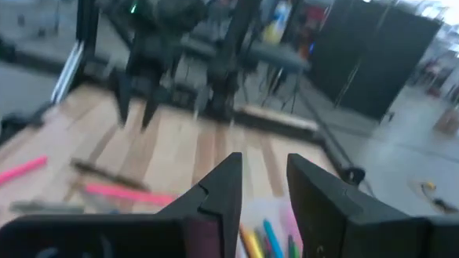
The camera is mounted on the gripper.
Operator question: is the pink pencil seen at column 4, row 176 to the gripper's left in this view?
yes
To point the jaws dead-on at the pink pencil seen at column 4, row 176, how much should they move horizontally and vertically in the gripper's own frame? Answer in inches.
left by 14.0 inches; down by 6.0 inches
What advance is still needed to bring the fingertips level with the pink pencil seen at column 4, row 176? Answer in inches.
around 8.6 inches
